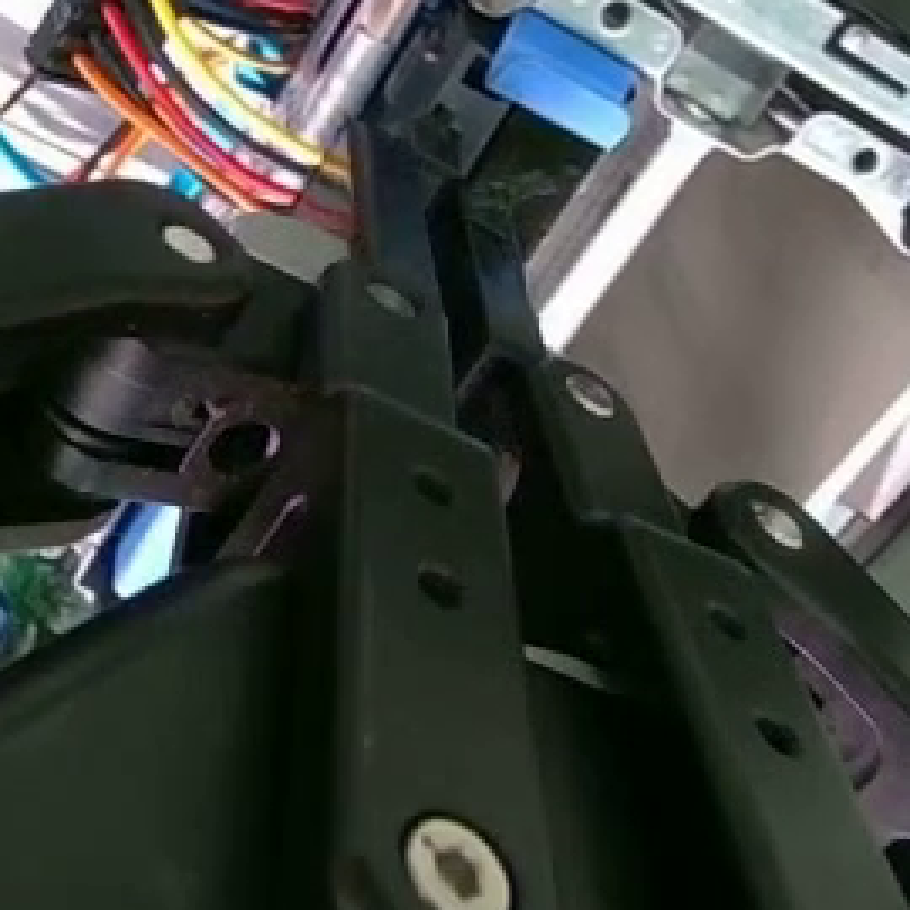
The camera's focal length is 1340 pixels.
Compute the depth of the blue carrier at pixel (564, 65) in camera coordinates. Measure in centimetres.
15.1 centimetres
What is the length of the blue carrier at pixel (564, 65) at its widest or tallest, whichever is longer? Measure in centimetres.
1.6 centimetres
